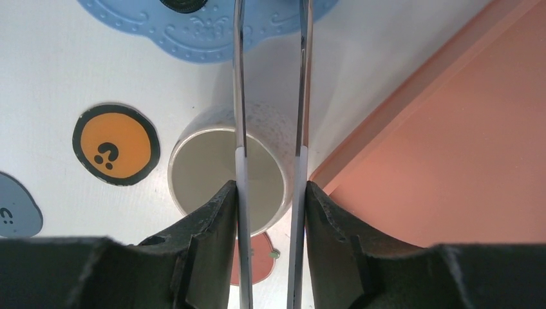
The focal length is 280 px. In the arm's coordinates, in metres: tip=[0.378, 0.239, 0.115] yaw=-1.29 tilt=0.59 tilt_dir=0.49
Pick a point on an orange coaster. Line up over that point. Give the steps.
Orange coaster: pixel (114, 138)
Going straight down, the gripper lands at: (276, 172)
Offset right in the image ≈ -0.168 m
Offset up in the image ≈ -0.007 m (measured parallel to the ground, though from here the point appears above the landing spot)
Image right, in the arm's axes = (cos(yaw), sin(yaw)) = (cos(-1.29), sin(-1.29)) = (0.277, -0.961)
Image up, in the arm's axes = (-sin(yaw), cos(yaw)) = (0.961, 0.277)
Move = offset right * image right + offset up * image up = -0.168 * (0.277, -0.961) + (-0.007) * (0.961, 0.277) = (-0.053, 0.160) m
Goal = tip + move = (0.378, 0.239) + (-0.053, 0.160) = (0.325, 0.399) m
Distance to move = sqrt((-0.053)^2 + 0.160^2) = 0.169 m
Lined up to begin with (within 0.02 m)? 0.169 >= 0.02, so no
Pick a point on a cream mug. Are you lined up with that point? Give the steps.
Cream mug: pixel (201, 161)
Going straight down, the gripper lands at: (276, 172)
Offset right in the image ≈ -0.048 m
Offset up in the image ≈ 0.004 m
Image right, in the arm's axes = (cos(yaw), sin(yaw)) = (cos(-1.29), sin(-1.29)) = (0.277, -0.961)
Image up, in the arm's axes = (-sin(yaw), cos(yaw)) = (0.961, 0.277)
Move = offset right * image right + offset up * image up = -0.048 * (0.277, -0.961) + 0.004 * (0.961, 0.277) = (-0.009, 0.047) m
Goal = tip + move = (0.378, 0.239) + (-0.009, 0.047) = (0.369, 0.286) m
Distance to move = sqrt((-0.009)^2 + 0.047^2) = 0.048 m
Lined up (within 0.02 m)? 0.048 >= 0.02, so no
